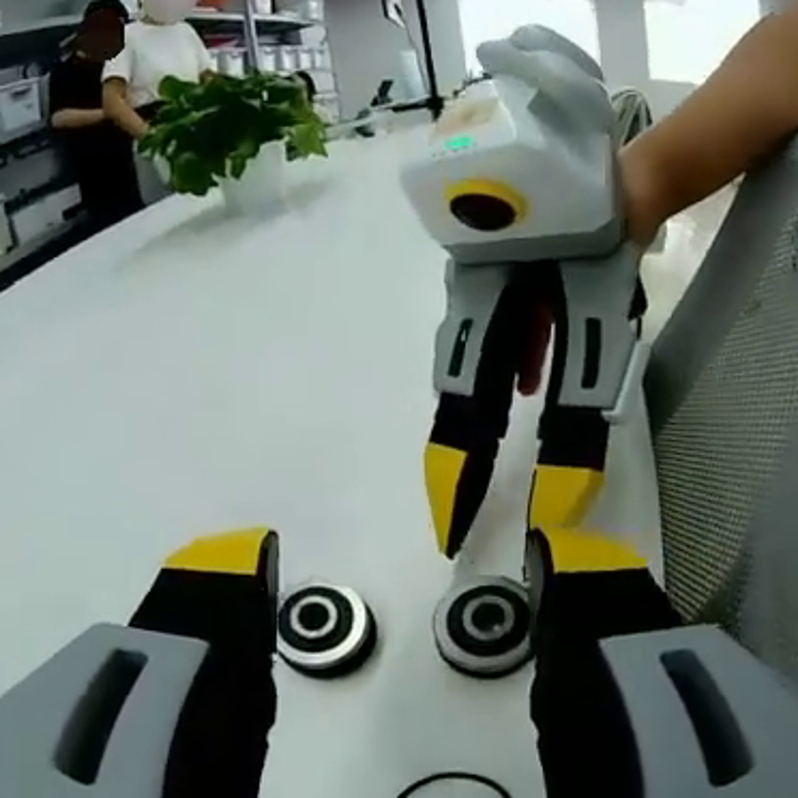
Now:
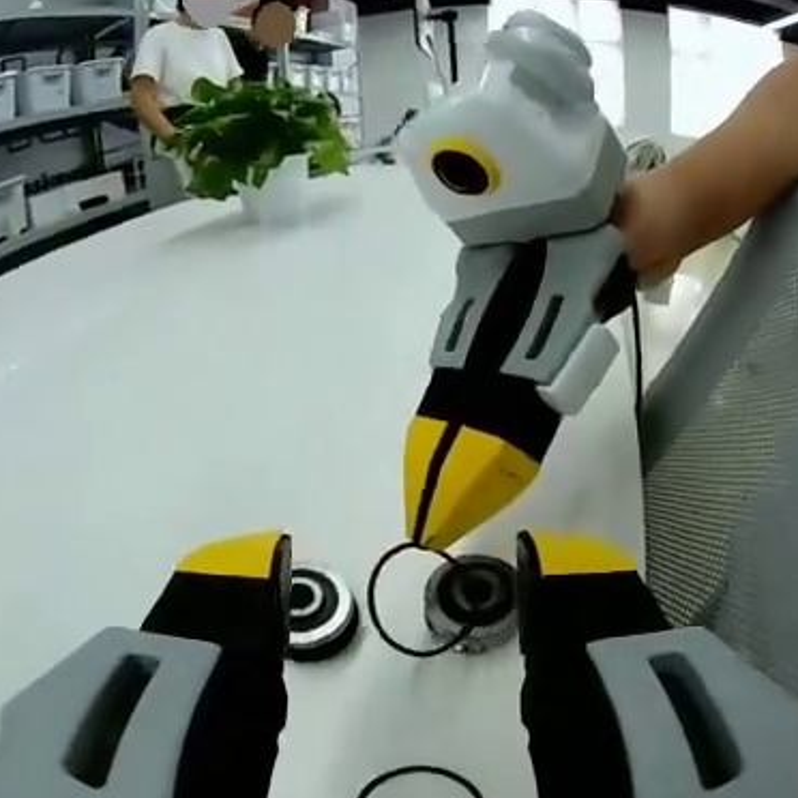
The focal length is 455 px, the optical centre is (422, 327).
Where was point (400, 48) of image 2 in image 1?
[368, 19]
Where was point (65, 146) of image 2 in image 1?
[40, 159]
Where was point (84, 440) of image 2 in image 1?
[86, 470]
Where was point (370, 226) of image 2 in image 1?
[353, 205]
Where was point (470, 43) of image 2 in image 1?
[440, 8]
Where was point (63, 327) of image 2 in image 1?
[54, 349]
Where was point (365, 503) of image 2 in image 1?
[371, 510]
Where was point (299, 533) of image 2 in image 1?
[307, 548]
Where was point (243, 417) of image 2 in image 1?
[240, 428]
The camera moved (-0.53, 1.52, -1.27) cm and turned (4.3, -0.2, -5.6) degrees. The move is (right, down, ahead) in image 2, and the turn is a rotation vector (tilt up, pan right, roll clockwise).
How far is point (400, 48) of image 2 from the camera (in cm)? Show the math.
In image 1: (368, 19)
Lens distortion: too large to triangulate
Depth: about 466.8 cm
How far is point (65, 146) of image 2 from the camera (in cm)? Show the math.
In image 1: (40, 159)
Lens distortion: too large to triangulate
Depth: about 188.5 cm
